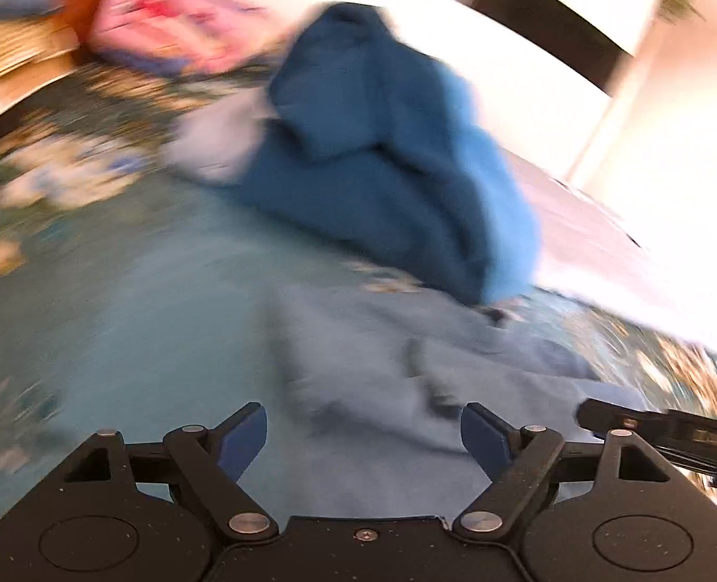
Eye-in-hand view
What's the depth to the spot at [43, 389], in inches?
About 7 inches.
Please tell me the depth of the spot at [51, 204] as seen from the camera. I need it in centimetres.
Close to 30 centimetres.
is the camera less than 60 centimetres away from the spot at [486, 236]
Yes.
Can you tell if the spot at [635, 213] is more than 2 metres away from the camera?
Yes.
